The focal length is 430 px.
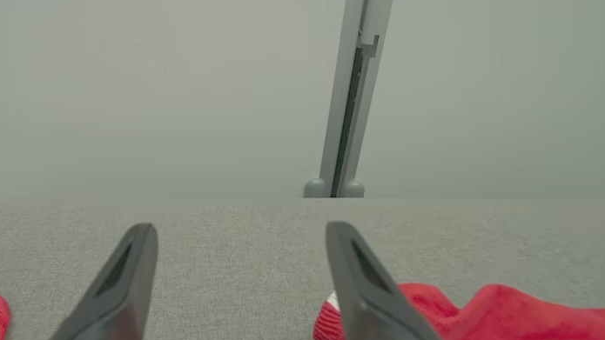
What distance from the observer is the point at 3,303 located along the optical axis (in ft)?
0.859

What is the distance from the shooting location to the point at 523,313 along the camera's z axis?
26.6 centimetres

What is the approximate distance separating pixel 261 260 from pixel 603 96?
80.7 cm

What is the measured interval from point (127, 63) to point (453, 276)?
0.572 m

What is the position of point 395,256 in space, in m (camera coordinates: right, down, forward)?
(0.081, 0.077, 0.380)

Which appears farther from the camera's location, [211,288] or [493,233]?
[493,233]

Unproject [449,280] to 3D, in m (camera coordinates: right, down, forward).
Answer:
(0.119, 0.091, 0.356)

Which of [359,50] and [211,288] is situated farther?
[359,50]

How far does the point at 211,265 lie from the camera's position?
0.342 metres

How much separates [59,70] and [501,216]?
2.169 ft

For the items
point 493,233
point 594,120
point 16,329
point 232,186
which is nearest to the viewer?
point 16,329

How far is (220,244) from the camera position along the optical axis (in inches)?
14.70

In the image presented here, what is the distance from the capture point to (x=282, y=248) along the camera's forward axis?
0.377 metres

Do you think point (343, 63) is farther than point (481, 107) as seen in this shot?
No

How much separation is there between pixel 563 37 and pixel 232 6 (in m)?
0.568

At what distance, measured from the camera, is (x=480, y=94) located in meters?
0.811

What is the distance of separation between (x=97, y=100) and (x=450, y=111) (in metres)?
0.618

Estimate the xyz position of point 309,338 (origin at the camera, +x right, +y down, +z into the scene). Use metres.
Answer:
(0.005, 0.113, 0.278)

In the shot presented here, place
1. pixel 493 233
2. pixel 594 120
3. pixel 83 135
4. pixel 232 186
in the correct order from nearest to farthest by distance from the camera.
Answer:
pixel 493 233, pixel 83 135, pixel 232 186, pixel 594 120

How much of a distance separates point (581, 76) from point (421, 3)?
1.142 ft

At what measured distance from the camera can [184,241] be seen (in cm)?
37.3

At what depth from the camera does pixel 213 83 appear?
715mm

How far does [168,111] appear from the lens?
28.23 inches
